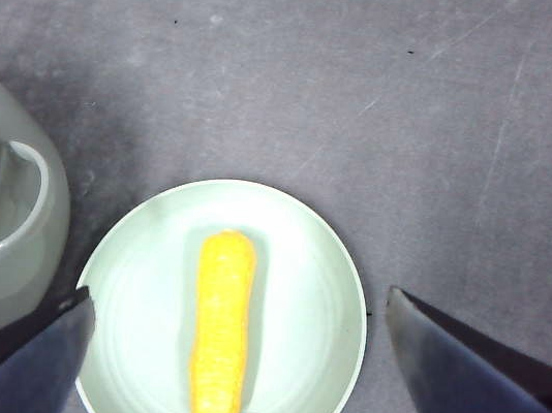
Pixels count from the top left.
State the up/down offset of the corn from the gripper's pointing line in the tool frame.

4.1 inches down

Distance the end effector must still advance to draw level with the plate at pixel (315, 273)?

7.2 inches

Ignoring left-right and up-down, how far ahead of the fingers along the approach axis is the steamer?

4.1 inches

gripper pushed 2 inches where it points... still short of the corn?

yes

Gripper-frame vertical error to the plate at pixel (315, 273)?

3.7 inches down

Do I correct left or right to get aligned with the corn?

left

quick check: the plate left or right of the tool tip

right

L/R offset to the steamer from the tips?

4.8 inches left

